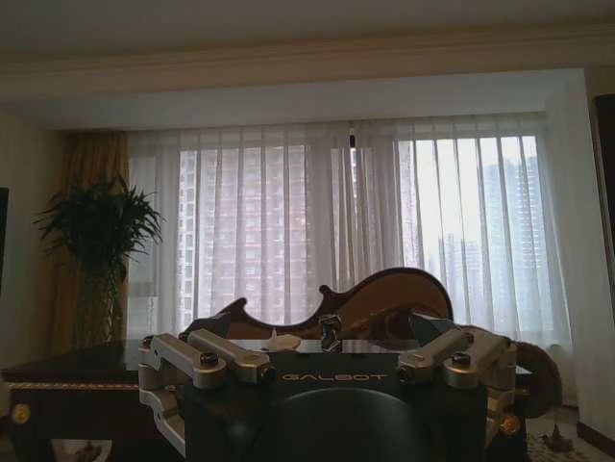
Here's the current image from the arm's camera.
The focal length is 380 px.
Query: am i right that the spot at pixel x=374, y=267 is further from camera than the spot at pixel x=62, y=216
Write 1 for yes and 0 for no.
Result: 1
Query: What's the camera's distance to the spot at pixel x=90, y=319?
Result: about 2.45 meters
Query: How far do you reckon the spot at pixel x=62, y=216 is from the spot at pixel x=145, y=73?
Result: about 1.06 meters
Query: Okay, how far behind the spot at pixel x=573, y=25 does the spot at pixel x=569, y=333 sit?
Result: about 0.67 meters
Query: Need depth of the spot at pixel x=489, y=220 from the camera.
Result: about 3.02 meters
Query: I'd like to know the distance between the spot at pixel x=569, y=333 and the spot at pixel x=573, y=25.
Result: about 2.14 meters
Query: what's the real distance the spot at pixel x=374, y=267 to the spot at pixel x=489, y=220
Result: about 1.00 meters
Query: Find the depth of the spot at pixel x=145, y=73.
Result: about 2.42 meters
